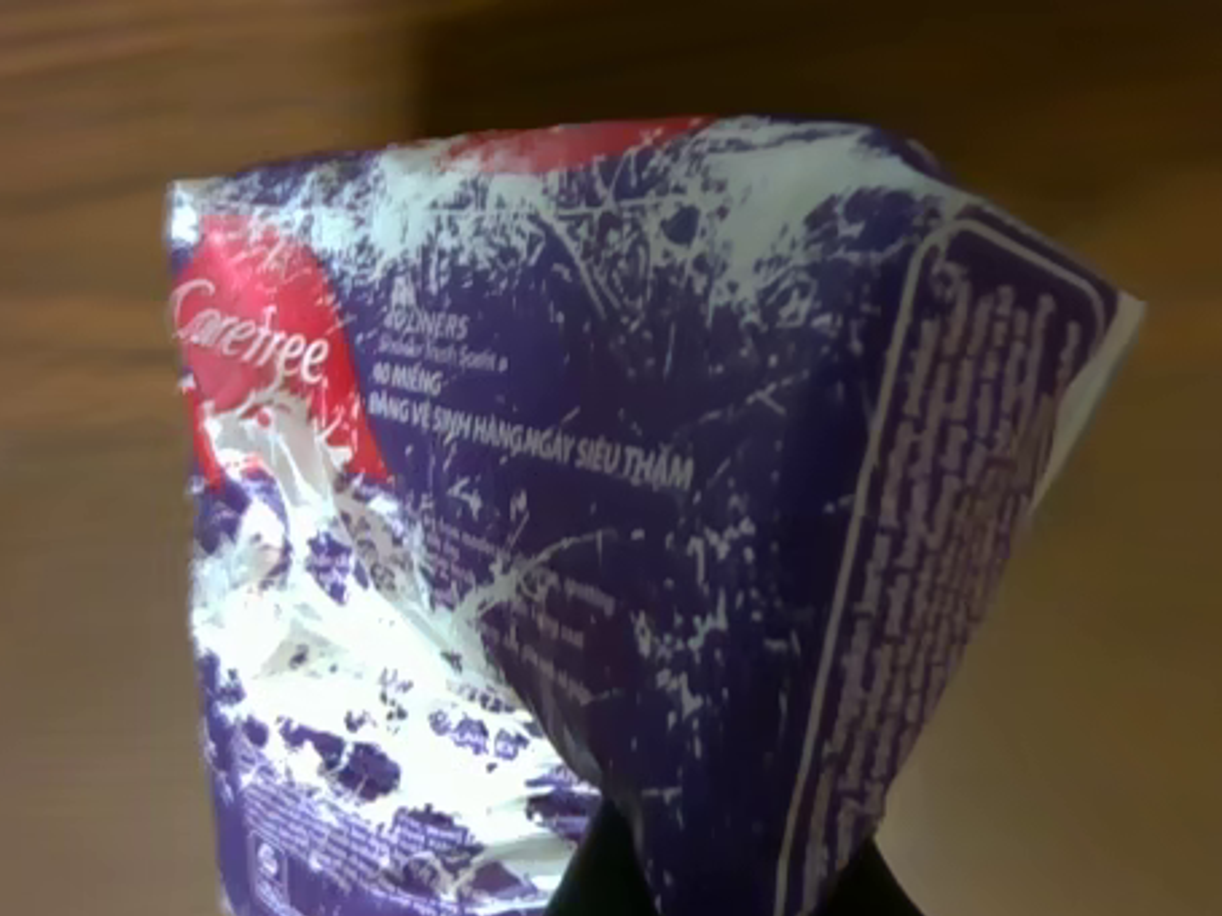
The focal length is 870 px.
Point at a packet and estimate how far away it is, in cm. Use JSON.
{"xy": [645, 380], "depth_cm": 6.9}
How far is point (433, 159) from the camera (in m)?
0.10
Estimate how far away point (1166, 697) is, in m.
0.20
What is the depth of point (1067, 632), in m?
0.19
